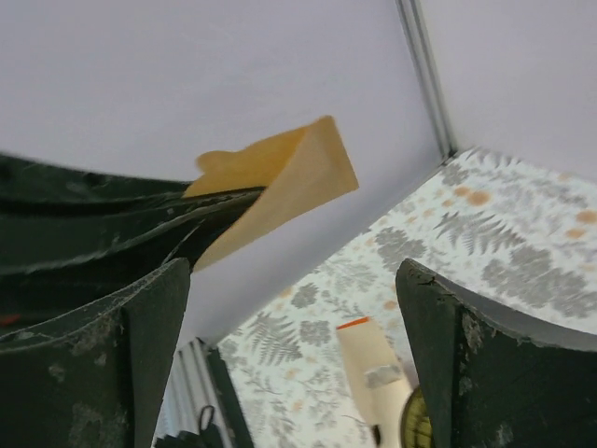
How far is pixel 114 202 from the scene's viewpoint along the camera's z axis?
0.159 m

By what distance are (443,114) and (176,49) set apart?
0.570m

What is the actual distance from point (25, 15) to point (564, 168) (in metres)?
0.868

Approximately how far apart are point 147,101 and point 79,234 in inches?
19.44

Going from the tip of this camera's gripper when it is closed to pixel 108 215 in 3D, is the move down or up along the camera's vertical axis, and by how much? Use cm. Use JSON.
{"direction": "up", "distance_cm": 2.2}

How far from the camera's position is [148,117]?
1.915 ft

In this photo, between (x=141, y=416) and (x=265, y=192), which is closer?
(x=141, y=416)

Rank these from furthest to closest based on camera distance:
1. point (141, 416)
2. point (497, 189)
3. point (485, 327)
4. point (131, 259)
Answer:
point (497, 189) > point (131, 259) > point (141, 416) > point (485, 327)

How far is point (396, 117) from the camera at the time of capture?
78.7 cm

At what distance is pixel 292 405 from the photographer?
0.582m

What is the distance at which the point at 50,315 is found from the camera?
146mm

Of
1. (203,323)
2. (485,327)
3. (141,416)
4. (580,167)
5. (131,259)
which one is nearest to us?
(485,327)

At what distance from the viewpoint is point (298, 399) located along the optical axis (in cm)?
58.5

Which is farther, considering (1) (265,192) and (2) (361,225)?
(2) (361,225)

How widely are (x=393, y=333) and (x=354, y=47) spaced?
20.46 inches

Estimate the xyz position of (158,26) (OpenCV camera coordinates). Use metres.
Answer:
(-0.206, -0.295, 0.538)

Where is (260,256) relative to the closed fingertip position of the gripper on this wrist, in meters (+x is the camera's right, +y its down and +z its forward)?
(-0.076, 0.049, 0.637)

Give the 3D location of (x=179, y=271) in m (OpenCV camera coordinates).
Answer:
(-0.044, 0.017, 0.138)

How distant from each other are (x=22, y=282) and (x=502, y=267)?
0.620m

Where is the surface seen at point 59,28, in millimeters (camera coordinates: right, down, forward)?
(-323, -267, 491)

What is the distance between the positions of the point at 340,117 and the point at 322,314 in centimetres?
38.7

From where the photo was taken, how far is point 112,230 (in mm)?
154

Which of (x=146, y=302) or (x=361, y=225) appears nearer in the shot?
(x=146, y=302)

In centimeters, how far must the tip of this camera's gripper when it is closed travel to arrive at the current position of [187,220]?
5.7

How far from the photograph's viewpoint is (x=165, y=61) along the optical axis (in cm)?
56.1

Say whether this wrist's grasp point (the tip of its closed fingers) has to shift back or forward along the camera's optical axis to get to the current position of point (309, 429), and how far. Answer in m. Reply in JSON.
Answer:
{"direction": "forward", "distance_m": 0.392}

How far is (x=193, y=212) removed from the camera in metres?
0.171
